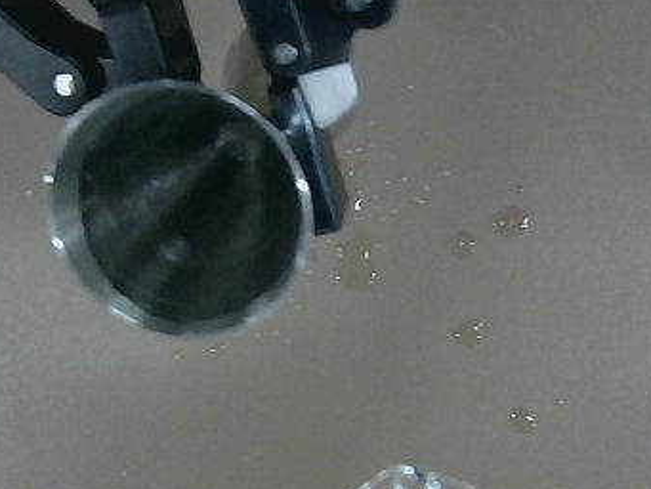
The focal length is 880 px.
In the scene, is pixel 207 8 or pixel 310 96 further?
pixel 207 8

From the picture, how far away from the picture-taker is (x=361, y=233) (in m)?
0.38

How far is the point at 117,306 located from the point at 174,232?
22 millimetres

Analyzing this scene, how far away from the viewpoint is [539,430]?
385 millimetres

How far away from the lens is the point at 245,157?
192mm

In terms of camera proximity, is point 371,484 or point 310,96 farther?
point 371,484

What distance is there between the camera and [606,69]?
0.36 m

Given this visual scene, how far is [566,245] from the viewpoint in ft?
1.22

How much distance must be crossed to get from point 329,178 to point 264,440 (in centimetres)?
19.8

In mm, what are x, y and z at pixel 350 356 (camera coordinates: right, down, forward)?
(11, 50, 390)

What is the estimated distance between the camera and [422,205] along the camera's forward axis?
376mm

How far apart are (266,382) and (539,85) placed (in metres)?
0.17

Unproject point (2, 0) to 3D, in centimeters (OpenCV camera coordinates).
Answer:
(-7.9, -6.0, 22.1)

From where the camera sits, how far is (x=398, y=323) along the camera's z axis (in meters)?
0.39

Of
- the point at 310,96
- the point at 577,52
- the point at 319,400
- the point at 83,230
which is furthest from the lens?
the point at 319,400

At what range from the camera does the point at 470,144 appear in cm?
37.0

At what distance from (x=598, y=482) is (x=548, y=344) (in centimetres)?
6.7

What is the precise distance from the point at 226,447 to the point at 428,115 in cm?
17.5

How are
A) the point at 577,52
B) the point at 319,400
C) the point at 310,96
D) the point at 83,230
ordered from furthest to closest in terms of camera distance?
the point at 319,400, the point at 577,52, the point at 310,96, the point at 83,230

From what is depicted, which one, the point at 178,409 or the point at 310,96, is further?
the point at 178,409

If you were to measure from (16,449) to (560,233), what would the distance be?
269mm

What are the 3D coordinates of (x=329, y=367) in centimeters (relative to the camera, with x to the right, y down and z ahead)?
(0.2, 5.5, 39.2)

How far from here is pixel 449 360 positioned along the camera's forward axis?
1.263 feet
